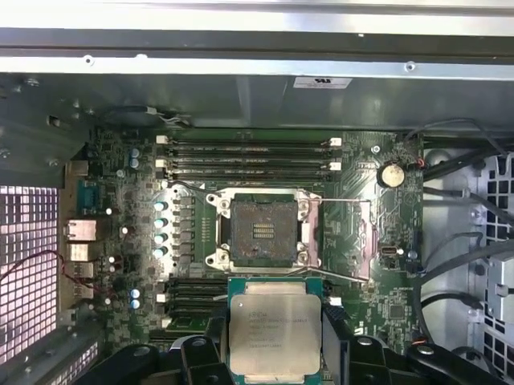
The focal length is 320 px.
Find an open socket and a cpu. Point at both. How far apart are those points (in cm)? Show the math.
Open socket: pixel (261, 233), depth ≈ 28.3 cm
Cpu: pixel (275, 332), depth ≈ 14.9 cm
Difference in the image plane ≈ 3.2 cm
Depth difference = 28.3 - 14.9 = 13.4 cm
Distance = sqrt(difference in the image plane^2 + depth difference^2) = sqrt(3.2^2 + 13.4^2) = 13.8 cm
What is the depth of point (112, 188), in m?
0.287
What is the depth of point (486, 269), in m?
0.293
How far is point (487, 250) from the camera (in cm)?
21.8
